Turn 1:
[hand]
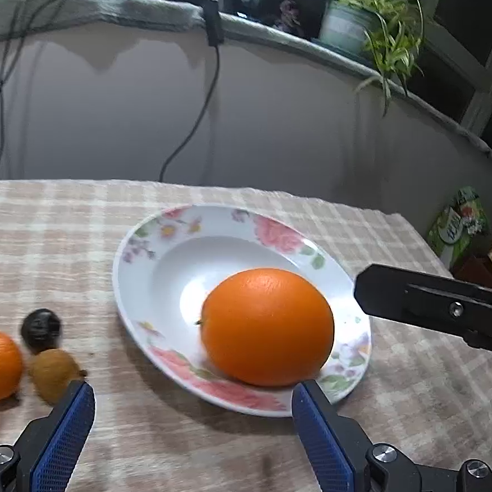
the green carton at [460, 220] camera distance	25.6 inches.
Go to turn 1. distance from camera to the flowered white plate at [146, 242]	9.2 inches.
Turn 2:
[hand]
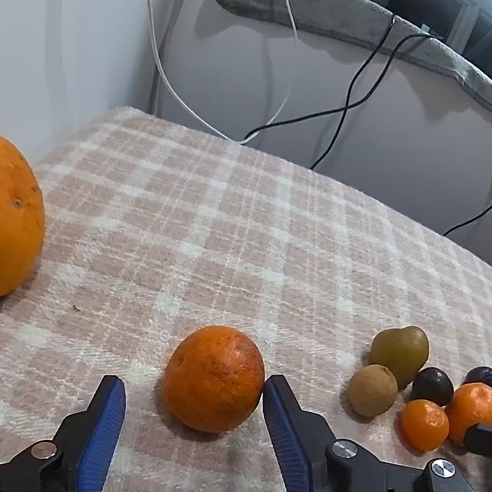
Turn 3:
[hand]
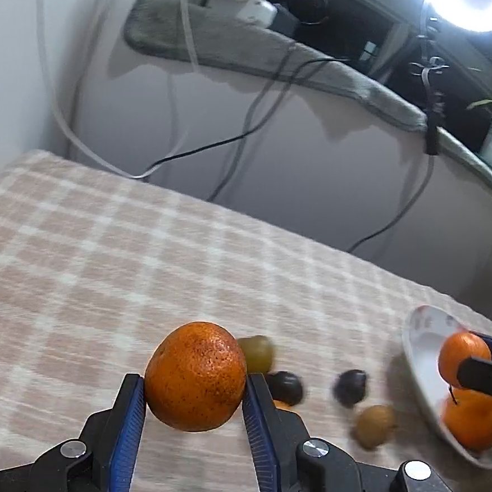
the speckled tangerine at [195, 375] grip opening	1.4 inches.
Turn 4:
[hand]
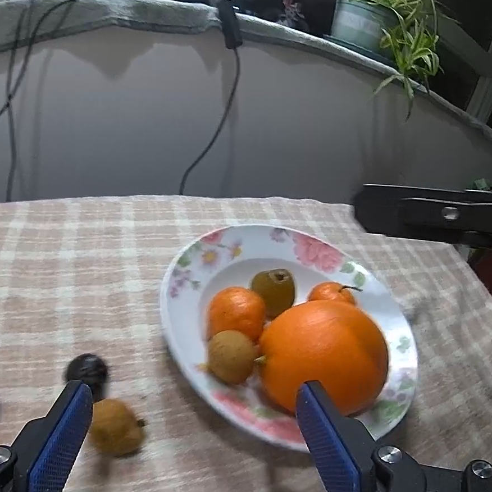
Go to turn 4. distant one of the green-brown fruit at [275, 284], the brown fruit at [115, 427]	The green-brown fruit.
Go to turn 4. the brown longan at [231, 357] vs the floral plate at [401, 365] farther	The floral plate.
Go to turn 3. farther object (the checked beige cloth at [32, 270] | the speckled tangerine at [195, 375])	The checked beige cloth.
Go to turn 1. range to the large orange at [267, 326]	6.5 inches.
